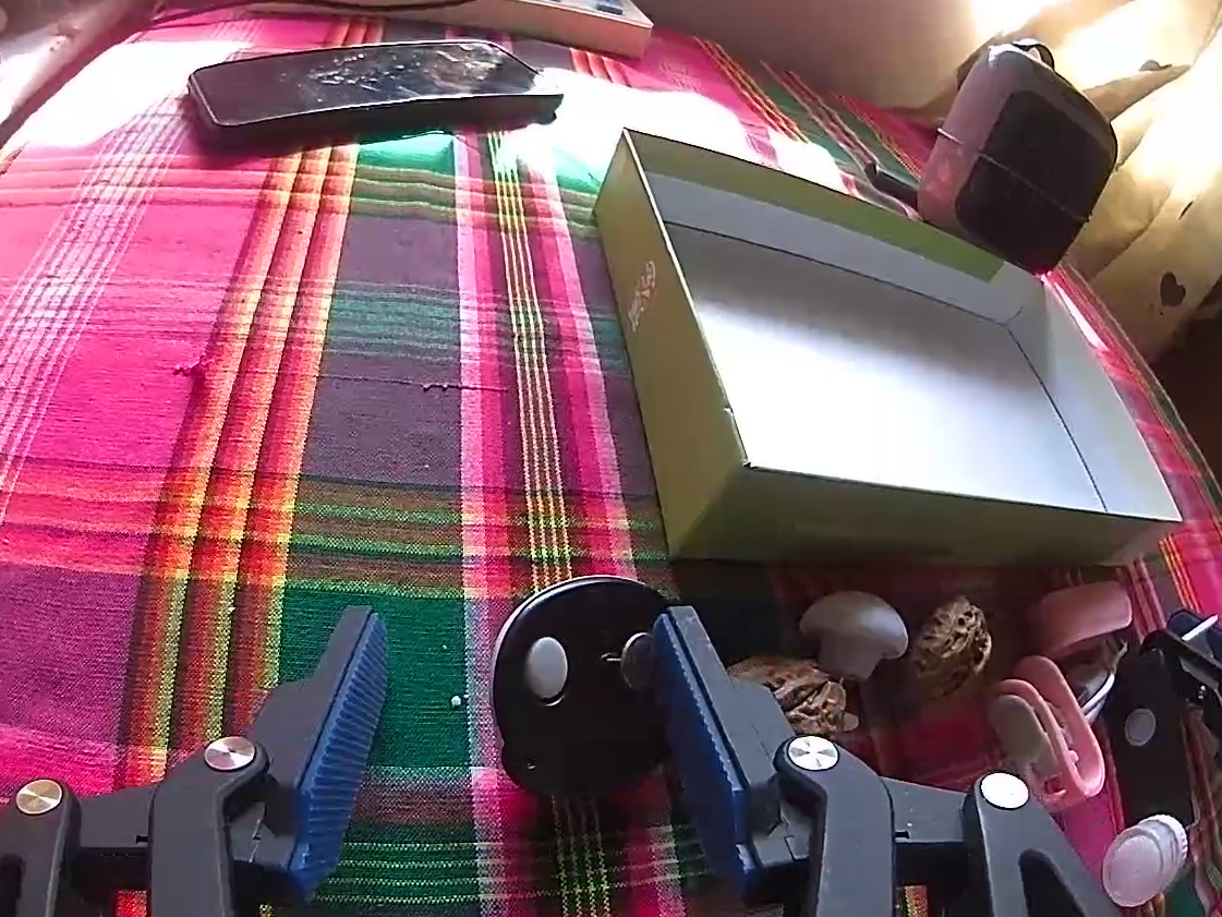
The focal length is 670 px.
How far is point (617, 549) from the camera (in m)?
0.152
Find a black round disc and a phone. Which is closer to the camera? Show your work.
Black round disc: at (573, 684), depth ~ 11.4 cm
Phone: at (366, 84), depth ~ 24.6 cm
Depths: 11.4 < 24.6
Closer to the camera: black round disc
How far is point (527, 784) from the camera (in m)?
0.109
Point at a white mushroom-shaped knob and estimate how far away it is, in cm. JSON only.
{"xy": [851, 624], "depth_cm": 12.8}
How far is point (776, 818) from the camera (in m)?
0.069
